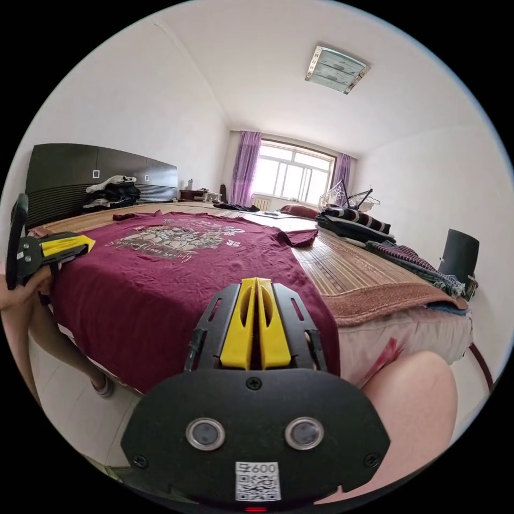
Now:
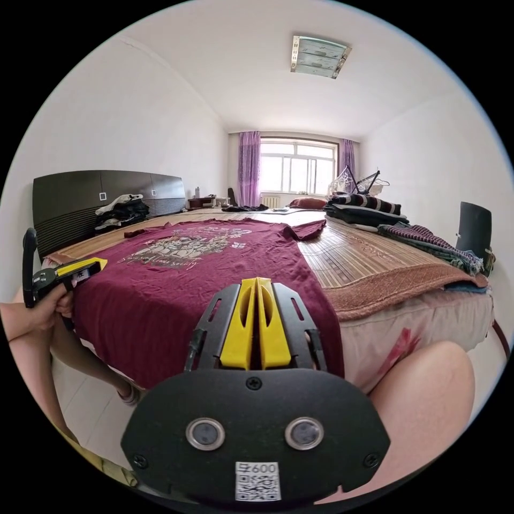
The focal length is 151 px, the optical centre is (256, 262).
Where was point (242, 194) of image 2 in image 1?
[234, 193]
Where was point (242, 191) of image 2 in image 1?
[234, 189]
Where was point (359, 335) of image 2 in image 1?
[353, 341]
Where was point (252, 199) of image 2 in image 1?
[244, 199]
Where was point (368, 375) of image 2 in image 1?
[359, 377]
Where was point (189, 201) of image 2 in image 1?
[181, 191]
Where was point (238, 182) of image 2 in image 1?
[232, 180]
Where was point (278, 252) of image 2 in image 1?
[274, 256]
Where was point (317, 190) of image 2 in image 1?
[308, 199]
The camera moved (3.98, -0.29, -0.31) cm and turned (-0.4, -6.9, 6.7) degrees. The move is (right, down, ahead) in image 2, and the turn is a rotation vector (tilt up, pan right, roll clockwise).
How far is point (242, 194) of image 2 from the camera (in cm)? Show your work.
In image 1: (234, 193)
Lens distortion: too large to triangulate
Depth ≈ 502.6 cm
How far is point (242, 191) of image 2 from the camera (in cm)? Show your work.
In image 1: (234, 189)
Lens distortion: too large to triangulate
Depth ≈ 498.3 cm
